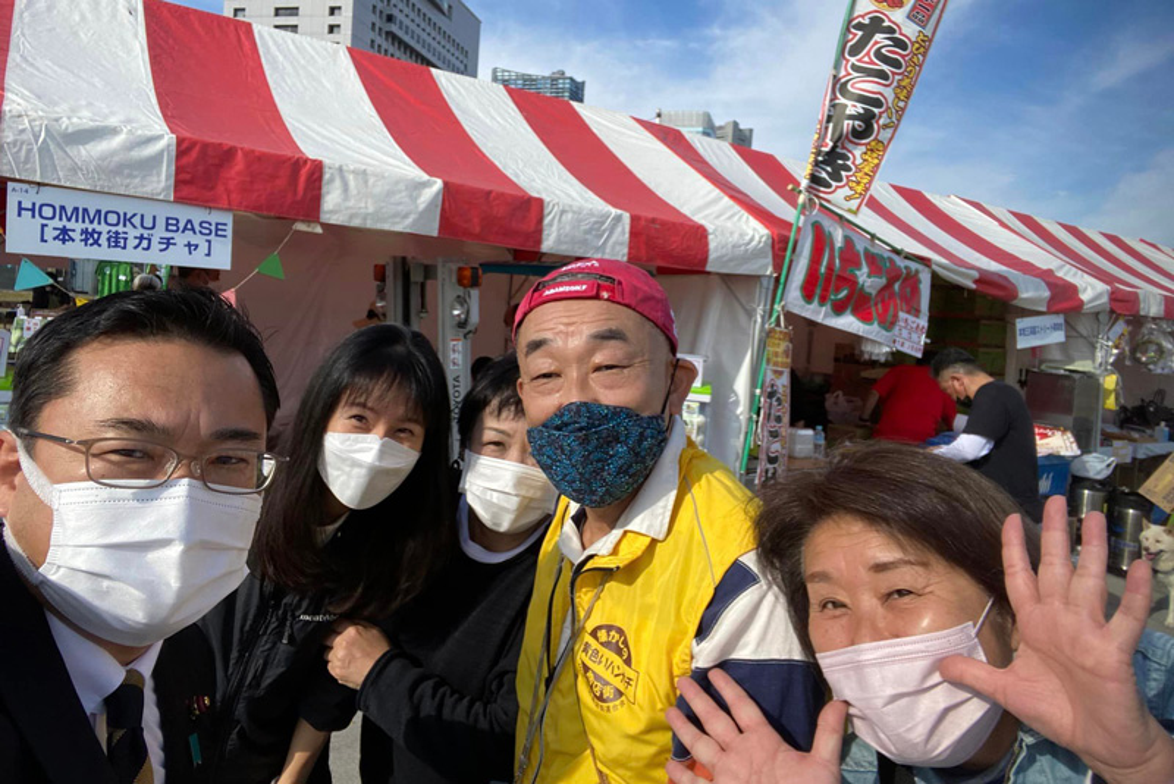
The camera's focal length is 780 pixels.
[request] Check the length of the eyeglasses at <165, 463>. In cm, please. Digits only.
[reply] 14.8
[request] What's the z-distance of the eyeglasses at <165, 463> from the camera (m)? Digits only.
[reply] 0.452
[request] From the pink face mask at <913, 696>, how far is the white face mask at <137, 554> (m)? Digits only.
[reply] 0.456
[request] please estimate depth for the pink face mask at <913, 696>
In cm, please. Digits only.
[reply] 45.7
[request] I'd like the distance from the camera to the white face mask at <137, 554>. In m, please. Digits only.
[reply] 0.450
